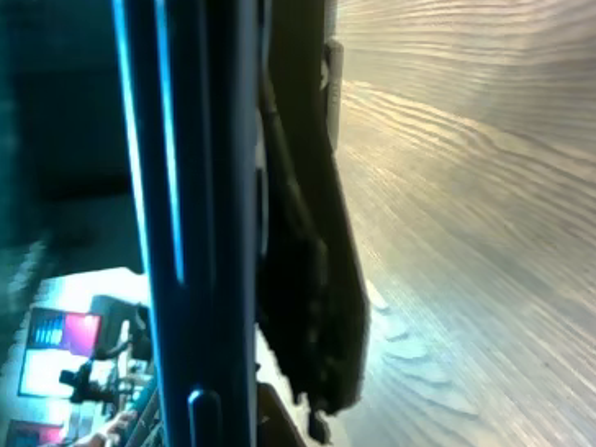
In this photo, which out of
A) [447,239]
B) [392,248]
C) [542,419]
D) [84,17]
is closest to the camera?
[84,17]

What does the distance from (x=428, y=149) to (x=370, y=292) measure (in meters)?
0.128

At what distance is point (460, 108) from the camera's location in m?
0.404

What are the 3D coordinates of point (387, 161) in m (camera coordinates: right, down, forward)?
(0.079, -0.056, 0.489)

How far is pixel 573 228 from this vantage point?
0.955ft

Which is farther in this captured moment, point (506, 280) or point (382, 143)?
point (382, 143)

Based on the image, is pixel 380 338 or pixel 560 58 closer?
pixel 560 58

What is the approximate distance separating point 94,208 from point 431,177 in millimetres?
337

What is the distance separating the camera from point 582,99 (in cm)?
30.4

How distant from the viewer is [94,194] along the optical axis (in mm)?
115

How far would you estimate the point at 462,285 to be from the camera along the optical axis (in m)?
0.361

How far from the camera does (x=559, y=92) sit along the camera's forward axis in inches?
12.59

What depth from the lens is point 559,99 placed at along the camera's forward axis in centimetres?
31.9

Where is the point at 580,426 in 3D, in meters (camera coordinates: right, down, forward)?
(0.131, 0.095, 0.264)

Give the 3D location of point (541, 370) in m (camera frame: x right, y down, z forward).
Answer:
(0.125, 0.076, 0.292)

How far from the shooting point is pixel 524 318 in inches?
12.11

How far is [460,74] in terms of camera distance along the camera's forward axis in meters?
0.411

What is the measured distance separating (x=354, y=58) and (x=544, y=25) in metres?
0.287

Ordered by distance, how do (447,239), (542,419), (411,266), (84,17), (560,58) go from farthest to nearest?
(411,266)
(447,239)
(560,58)
(542,419)
(84,17)

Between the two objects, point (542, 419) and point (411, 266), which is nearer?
point (542, 419)

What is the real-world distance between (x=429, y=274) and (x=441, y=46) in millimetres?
189

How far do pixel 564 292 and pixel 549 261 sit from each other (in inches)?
0.78

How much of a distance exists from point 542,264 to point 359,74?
13.41 inches
